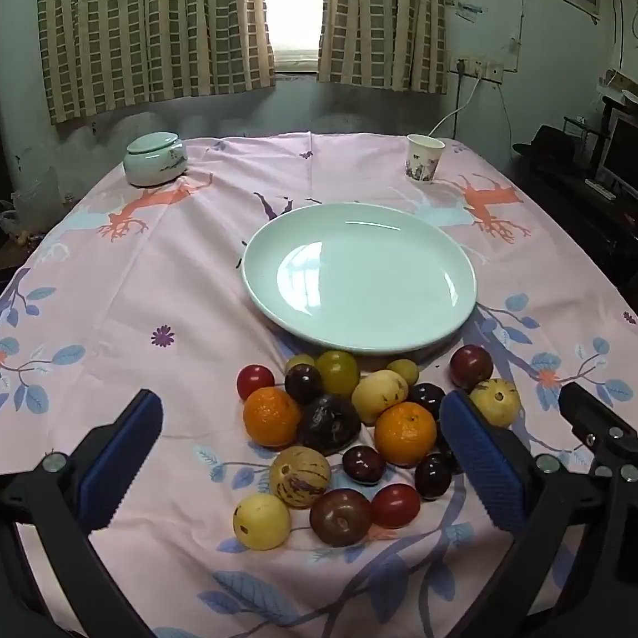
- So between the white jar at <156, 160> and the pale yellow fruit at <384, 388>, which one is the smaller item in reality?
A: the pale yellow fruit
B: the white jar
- A
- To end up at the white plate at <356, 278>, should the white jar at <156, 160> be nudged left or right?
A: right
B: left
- A
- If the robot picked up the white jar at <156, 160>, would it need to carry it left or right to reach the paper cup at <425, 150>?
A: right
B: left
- A
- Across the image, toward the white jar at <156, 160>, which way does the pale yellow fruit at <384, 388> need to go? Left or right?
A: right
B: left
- B
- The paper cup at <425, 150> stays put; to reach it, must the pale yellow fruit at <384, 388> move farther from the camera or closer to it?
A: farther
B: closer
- A
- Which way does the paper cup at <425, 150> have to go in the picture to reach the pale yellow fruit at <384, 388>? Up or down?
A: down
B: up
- A
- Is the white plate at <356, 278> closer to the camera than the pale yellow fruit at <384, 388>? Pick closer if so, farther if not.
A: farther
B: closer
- A
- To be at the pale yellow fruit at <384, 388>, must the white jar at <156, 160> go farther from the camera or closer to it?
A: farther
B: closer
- B
